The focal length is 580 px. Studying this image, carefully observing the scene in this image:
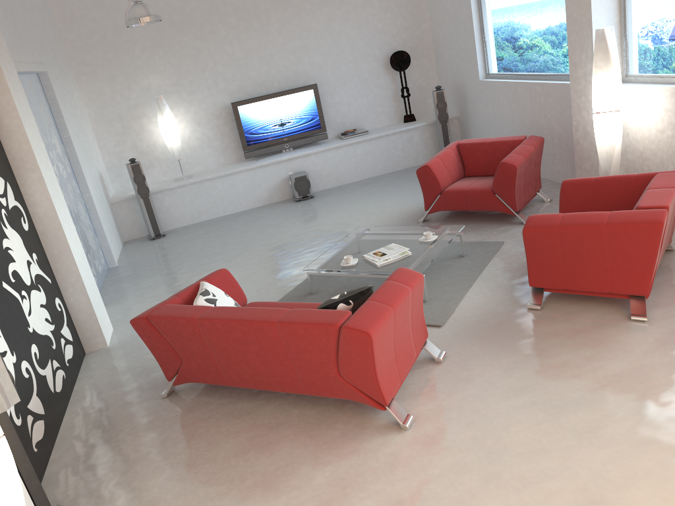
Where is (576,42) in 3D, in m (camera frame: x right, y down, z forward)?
(2.38, -2.10, 5.82)

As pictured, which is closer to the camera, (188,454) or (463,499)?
(463,499)

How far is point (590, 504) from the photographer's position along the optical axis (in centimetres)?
265

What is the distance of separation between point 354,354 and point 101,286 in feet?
15.4

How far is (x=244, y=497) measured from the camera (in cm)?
314

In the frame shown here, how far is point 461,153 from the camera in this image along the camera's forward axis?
6.87 metres

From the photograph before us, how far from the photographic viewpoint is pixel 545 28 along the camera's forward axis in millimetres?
6783

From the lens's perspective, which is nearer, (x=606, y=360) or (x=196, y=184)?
(x=606, y=360)

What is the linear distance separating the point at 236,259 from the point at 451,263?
2643 mm

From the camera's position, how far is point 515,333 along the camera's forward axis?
13.5ft

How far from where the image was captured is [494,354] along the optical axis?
393 centimetres

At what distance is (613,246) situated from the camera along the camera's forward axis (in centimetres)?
394

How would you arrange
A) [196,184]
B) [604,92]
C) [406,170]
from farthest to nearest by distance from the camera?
[406,170] → [196,184] → [604,92]

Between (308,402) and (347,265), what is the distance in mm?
1582

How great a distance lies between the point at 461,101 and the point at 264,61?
311 centimetres

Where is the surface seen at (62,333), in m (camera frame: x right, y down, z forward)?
(-2.25, 0.65, 4.78)

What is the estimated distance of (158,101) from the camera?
333 inches

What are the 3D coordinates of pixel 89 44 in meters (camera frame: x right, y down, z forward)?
(-3.54, -2.98, 8.35)

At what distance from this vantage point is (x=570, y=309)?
4.28 m

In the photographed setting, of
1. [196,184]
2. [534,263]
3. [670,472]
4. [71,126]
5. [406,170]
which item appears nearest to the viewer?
[670,472]

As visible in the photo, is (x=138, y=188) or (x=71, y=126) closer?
(x=71, y=126)

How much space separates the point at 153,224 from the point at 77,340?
349 centimetres

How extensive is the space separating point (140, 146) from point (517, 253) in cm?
607
